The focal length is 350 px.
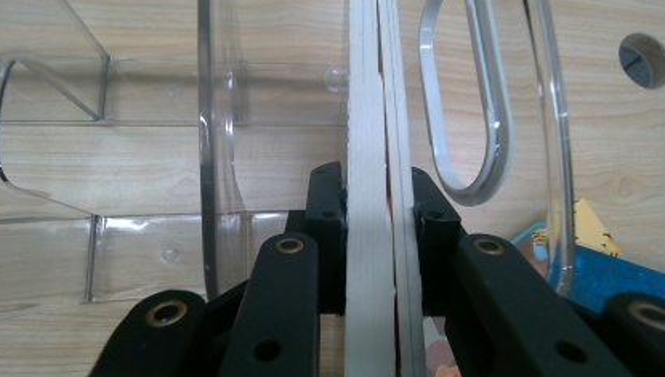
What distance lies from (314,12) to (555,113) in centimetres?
20.5

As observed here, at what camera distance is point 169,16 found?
0.226 meters

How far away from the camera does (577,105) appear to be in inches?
10.41

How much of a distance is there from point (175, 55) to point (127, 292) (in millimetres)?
147

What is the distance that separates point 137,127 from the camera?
20.8cm

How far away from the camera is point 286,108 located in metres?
0.226

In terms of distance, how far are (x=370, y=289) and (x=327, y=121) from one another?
16.6 centimetres

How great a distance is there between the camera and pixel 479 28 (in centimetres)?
10.0

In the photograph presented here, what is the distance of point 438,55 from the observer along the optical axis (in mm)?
252

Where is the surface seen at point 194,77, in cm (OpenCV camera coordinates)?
(-8.7, -7.0, 22.0)

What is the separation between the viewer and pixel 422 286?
84 millimetres

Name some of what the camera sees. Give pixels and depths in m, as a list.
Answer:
- thin stiff book [369,116]: 0.090 m

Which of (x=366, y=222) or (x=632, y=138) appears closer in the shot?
(x=366, y=222)

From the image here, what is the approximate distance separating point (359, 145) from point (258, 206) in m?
0.135

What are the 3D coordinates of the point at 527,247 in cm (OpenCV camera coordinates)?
(12.1, 3.7, 21.5)

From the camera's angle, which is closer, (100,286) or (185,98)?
(100,286)

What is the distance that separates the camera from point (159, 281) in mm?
193
